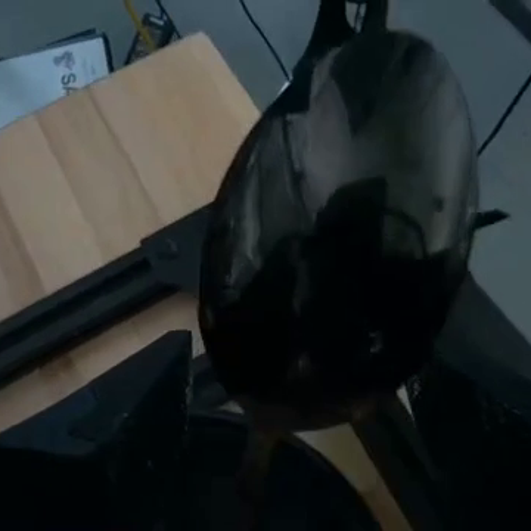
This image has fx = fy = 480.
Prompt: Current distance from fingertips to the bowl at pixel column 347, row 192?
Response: Measured at the fingertips, my distance to the bowl at pixel column 347, row 192 is 4.7 cm.

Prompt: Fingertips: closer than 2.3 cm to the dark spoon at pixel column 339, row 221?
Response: No.

